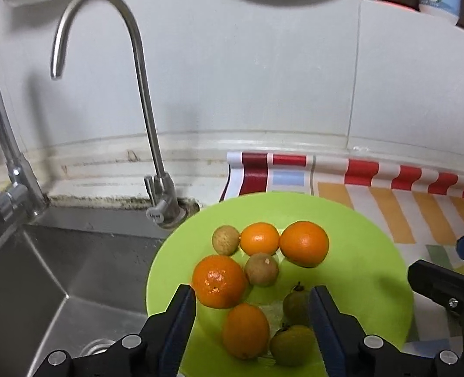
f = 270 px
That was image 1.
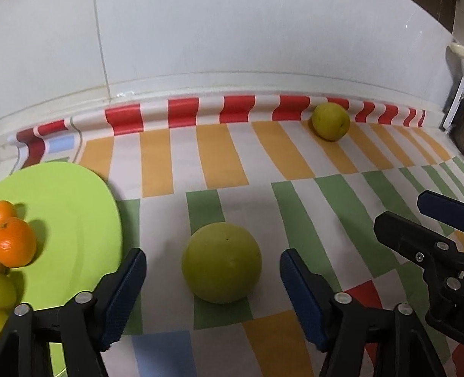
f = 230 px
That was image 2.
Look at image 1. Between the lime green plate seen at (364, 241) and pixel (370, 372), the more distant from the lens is the lime green plate seen at (364, 241).
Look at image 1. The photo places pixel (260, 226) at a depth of 23 cm.
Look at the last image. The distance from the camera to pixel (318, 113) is 26 cm.
